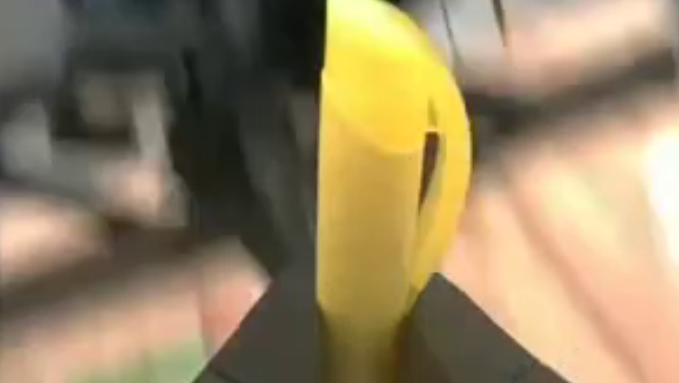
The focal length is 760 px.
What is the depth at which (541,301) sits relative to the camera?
58.0 cm

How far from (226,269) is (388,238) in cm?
59.7

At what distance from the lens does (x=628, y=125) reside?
705 millimetres

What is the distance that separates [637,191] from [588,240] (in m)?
0.069

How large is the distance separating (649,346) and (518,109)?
0.271 meters

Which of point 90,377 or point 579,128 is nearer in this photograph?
point 90,377

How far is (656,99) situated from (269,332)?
71.4 centimetres

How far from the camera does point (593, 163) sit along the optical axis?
2.223 feet

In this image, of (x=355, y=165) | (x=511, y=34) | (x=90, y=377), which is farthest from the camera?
(x=511, y=34)

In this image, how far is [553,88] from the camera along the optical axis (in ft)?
2.446

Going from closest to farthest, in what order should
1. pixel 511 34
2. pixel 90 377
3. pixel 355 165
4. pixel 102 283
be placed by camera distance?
pixel 355 165 → pixel 90 377 → pixel 102 283 → pixel 511 34

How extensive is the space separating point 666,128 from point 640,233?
133mm

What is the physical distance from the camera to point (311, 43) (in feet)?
0.876

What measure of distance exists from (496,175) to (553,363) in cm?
20.3

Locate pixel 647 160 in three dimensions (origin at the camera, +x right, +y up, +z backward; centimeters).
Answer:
(25.8, 2.6, -66.7)

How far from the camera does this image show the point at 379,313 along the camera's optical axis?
90mm

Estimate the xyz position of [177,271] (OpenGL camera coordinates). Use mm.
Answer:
(-147, -72, -679)

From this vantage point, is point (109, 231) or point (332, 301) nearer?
point (332, 301)

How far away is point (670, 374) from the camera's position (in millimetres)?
517

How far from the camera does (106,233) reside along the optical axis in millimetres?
713

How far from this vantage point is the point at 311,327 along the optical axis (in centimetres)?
8.5

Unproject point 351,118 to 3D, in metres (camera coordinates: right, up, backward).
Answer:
(0.001, 0.008, -0.081)

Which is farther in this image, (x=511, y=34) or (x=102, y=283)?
(x=511, y=34)
